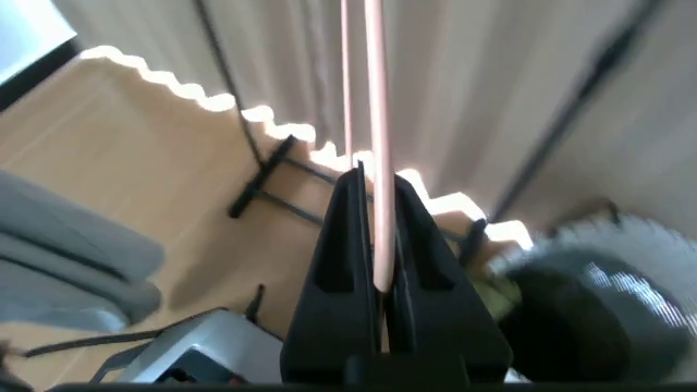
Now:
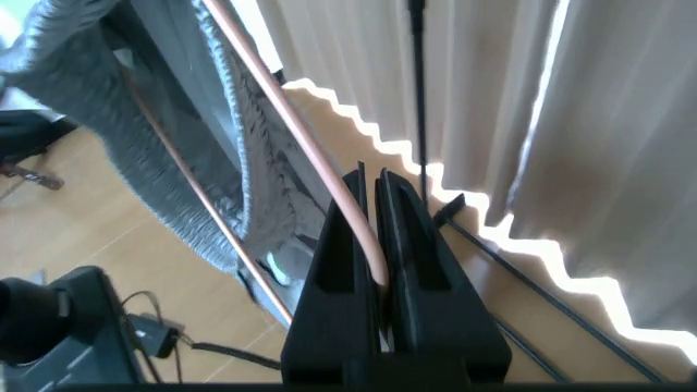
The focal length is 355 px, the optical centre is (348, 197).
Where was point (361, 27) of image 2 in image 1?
out of view
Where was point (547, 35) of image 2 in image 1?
out of view
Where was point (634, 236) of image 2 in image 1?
[420, 128]
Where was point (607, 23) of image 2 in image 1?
out of view
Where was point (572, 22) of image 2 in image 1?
out of view
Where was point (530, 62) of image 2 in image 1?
out of view
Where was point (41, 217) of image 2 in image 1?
out of view
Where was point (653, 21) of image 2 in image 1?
out of view
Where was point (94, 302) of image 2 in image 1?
out of view
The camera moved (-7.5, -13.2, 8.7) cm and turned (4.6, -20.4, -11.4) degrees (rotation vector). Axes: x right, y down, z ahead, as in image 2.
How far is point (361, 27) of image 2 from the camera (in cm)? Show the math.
In image 1: out of view, so can't triangulate
Depth by eye: about 110.3 cm
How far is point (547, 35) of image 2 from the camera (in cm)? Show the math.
In image 1: out of view, so can't triangulate
Depth by eye: about 60.6 cm
